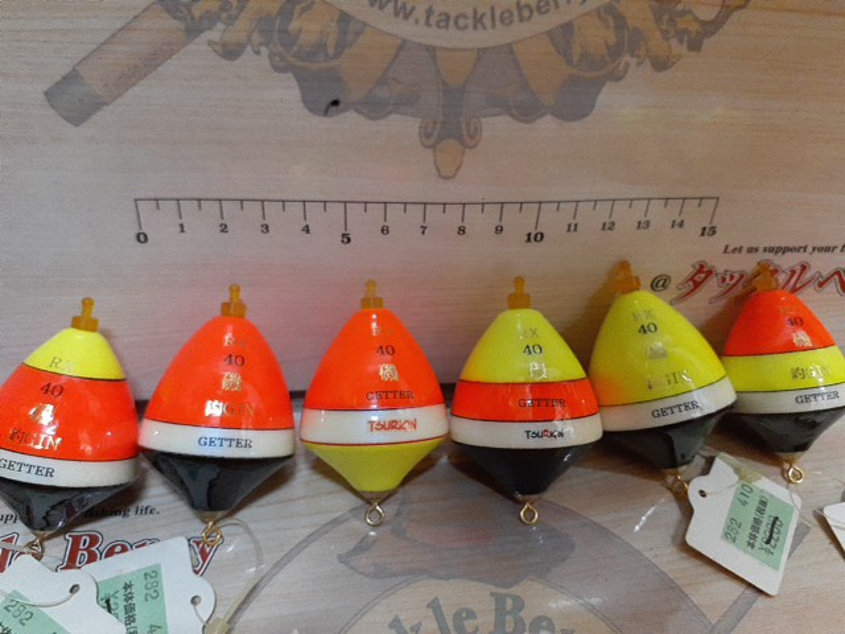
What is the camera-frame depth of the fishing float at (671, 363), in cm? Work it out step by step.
Edges: (622, 261), (684, 493)
Real size across the line of sight ~ 6.6 cm
Apparent size = sqrt((684 - 622)**2 + (493 - 261)**2) = 240 px
Focal length ~ 660 px
Distance = focal length * real size / apparent size = 660 * 6.6 / 240 = 18.1 cm
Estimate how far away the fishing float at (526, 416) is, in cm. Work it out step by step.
Edges: (517, 277), (532, 524)
Real size across the line of sight ~ 6.5 cm
Apparent size = sqrt((532 - 517)**2 + (524 - 277)**2) = 247 px
Distance = focal length * real size / apparent size = 660 * 6.5 / 247 = 17.4 cm
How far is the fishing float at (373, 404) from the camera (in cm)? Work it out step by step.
Edges: (367, 281), (375, 526)
Real size across the line of sight ~ 6.6 cm
Apparent size = sqrt((375 - 367)**2 + (526 - 281)**2) = 245 px
Distance = focal length * real size / apparent size = 660 * 6.6 / 245 = 17.8 cm
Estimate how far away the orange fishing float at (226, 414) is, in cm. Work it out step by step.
Edges: (237, 285), (209, 544)
Real size across the line of sight ~ 6.7 cm
Apparent size = sqrt((237 - 209)**2 + (544 - 285)**2) = 261 px
Distance = focal length * real size / apparent size = 660 * 6.7 / 261 = 16.9 cm
